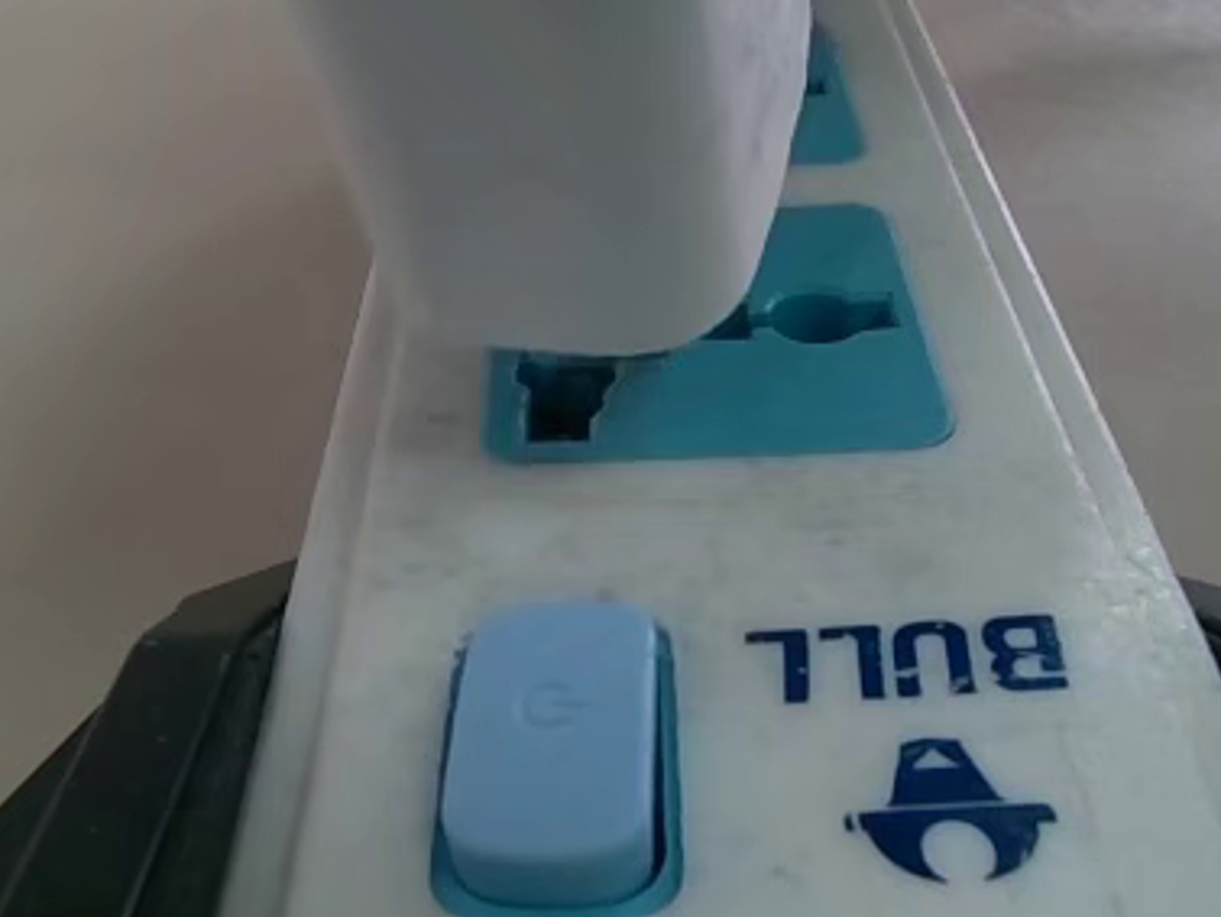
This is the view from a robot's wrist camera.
- the switch near column 555, row 756 grasp width: 1 cm
- depth reading for the switch near column 555, row 756: 7 cm
